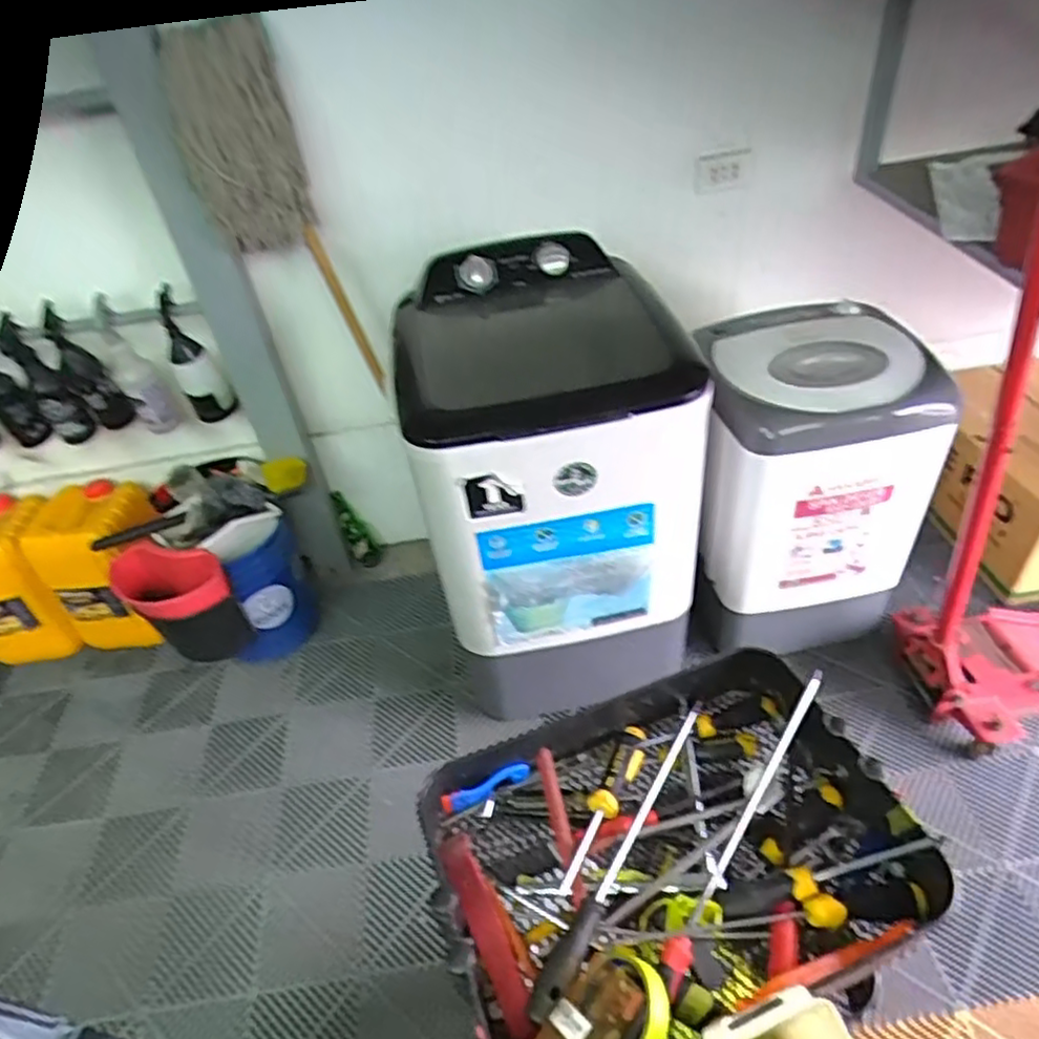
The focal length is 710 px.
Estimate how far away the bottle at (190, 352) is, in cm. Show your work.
Opposite edges: (157, 294), (232, 413)
Real size ≈ 31.7 cm
Size in the image = sqrt((232 - 157)^2 + (413 - 294)^2) = 141 px
Distance from the camera = focal length * real size / size in the image = 710 * 31.7 / 141 = 159.6 cm
